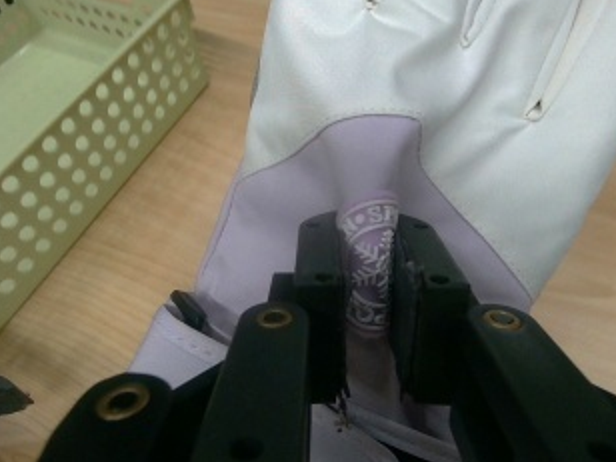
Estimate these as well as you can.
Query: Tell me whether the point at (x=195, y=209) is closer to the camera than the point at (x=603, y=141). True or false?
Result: False
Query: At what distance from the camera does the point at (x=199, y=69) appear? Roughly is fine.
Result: About 337mm
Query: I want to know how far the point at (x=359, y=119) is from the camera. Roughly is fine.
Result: About 97mm
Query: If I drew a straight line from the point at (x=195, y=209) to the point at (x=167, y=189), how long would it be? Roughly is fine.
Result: About 29mm
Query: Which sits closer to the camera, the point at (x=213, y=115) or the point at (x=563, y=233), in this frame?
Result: The point at (x=563, y=233)
